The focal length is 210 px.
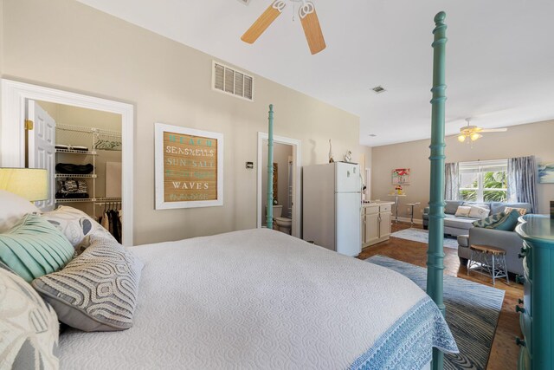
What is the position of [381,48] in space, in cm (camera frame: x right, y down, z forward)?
(116, -152, 228)

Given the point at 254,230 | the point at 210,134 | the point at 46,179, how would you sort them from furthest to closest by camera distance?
the point at 210,134 → the point at 254,230 → the point at 46,179

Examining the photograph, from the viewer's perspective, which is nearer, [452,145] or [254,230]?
[254,230]

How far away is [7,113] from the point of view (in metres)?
1.56

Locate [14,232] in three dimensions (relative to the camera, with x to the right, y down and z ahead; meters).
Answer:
(-0.90, 0.16, 0.70)

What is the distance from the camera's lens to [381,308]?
793mm

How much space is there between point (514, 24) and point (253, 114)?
9.12ft

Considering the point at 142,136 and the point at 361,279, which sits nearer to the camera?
the point at 361,279

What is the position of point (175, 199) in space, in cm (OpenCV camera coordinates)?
(-114, 17, 230)

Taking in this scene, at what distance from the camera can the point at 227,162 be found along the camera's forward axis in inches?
106

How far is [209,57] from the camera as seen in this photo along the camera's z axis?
2498 millimetres

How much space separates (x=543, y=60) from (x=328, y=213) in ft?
10.2

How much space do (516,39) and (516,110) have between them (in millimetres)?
2948

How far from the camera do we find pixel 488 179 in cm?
544

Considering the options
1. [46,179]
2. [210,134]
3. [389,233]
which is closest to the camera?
[46,179]

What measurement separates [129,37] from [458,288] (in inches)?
178

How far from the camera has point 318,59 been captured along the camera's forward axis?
2514 mm

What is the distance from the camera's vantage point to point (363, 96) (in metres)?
3.53

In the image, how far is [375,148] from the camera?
7785mm

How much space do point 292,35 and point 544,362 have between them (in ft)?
9.30

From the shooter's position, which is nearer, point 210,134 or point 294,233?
point 210,134

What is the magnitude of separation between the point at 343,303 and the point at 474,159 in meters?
7.11

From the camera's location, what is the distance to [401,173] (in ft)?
22.7
